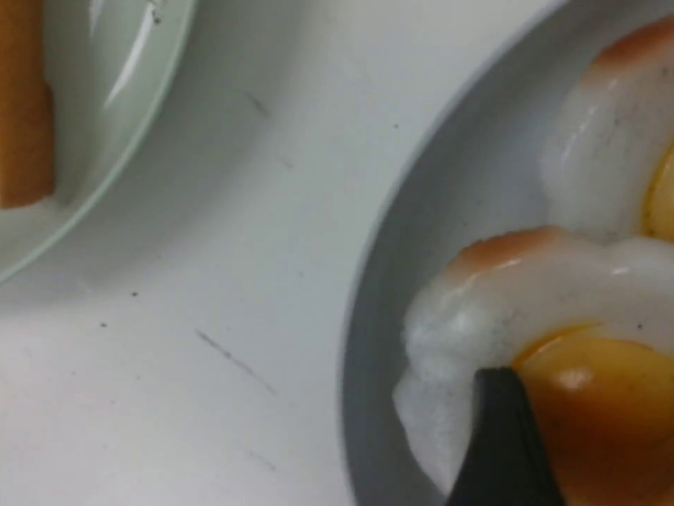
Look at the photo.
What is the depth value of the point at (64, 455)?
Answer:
16.6 centimeters
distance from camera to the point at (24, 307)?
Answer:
15.6 centimeters
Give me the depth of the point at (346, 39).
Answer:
13.2 centimeters
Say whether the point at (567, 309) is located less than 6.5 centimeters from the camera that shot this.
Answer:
no
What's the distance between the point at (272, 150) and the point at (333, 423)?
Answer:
6.7 centimeters
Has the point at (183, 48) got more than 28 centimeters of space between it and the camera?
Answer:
no
